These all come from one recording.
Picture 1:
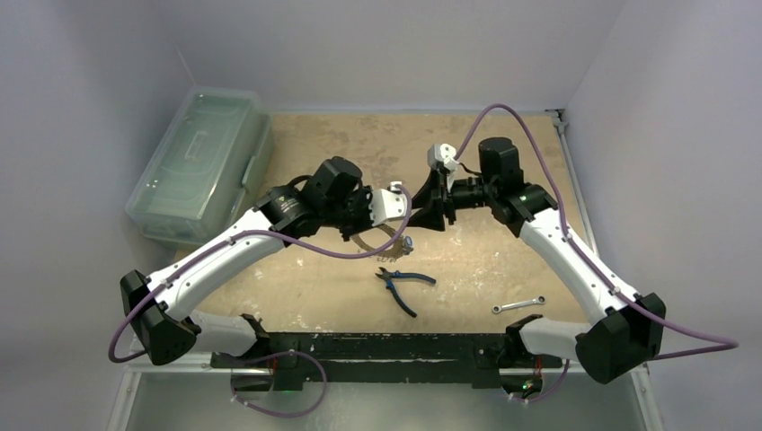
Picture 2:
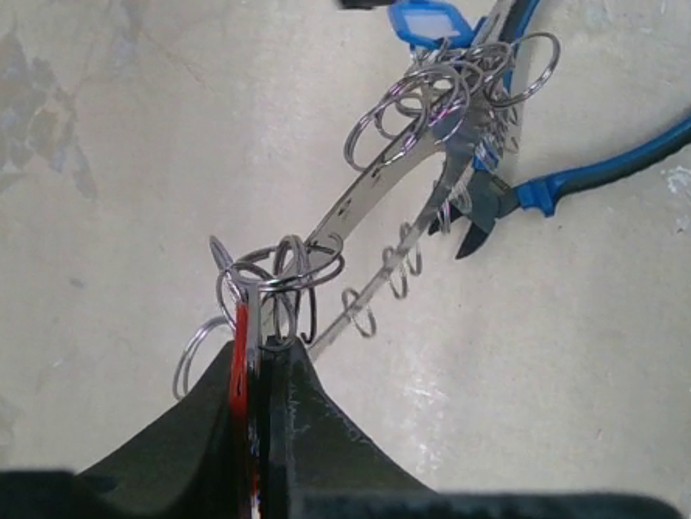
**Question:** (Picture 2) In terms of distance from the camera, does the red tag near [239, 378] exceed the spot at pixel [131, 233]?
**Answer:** No

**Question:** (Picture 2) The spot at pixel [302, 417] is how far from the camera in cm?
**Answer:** 9.7

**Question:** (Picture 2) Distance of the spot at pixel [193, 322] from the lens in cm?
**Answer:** 38.8

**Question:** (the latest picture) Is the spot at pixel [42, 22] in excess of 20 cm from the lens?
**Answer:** Yes

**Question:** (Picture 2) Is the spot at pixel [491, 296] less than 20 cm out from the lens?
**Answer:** No

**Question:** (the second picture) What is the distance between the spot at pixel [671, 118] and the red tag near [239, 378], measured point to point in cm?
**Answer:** 28.5

